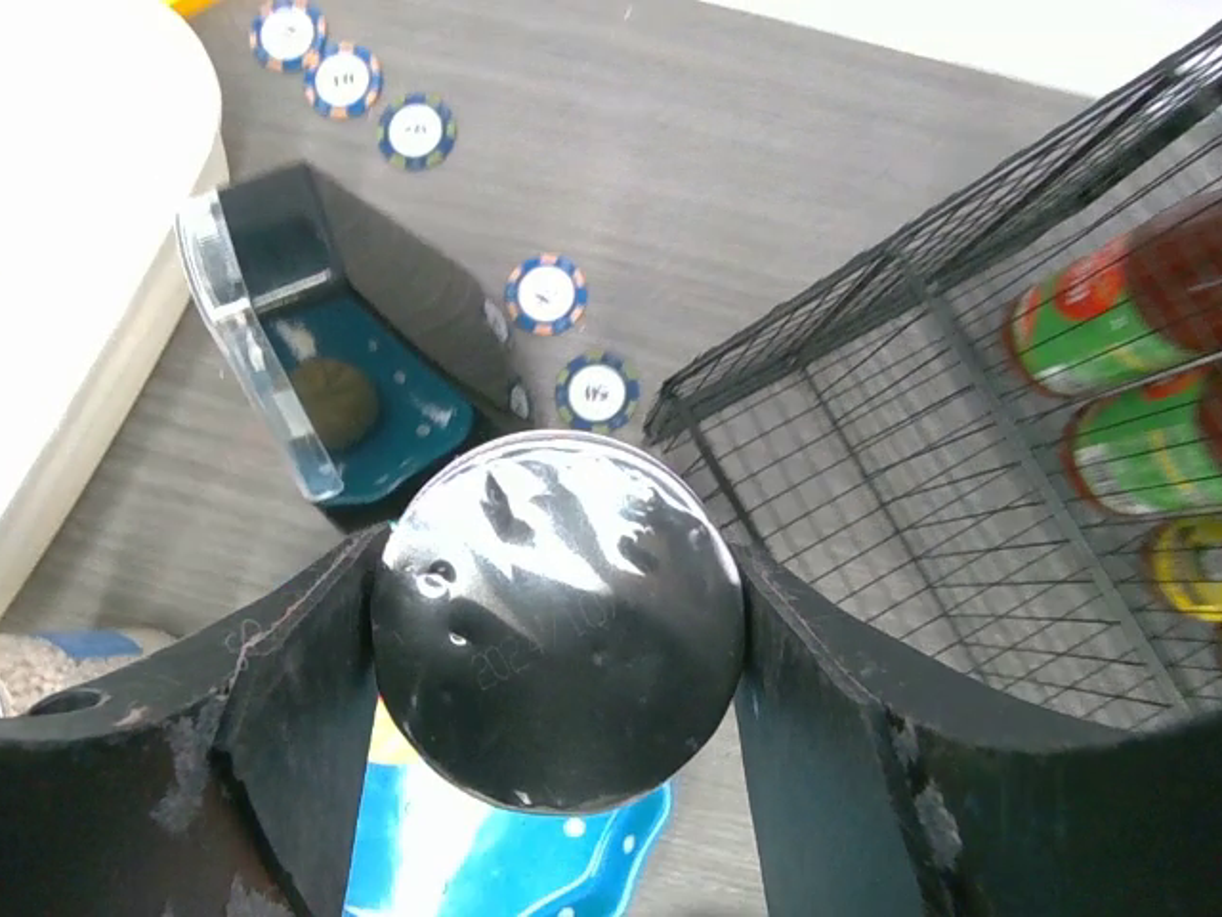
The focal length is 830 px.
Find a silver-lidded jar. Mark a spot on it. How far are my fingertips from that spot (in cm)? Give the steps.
Where the fingertips would meet: pixel (558, 554), depth ≈ 14.9 cm
Silver-lidded jar: pixel (560, 646), depth ≈ 11.8 cm
Forward = object depth - fingertip depth = 11.8 - 14.9 = -3.1 cm
Right of the fingertips ≈ 0.1 cm
Down from the fingertips ≈ 1.0 cm
Distance = √(forward² + right² + down²) = √((-3.1)² + 0.1² + 1.0²) = 3.3 cm
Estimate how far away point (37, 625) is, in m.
0.381
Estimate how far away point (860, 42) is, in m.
0.436
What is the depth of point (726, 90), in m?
0.430
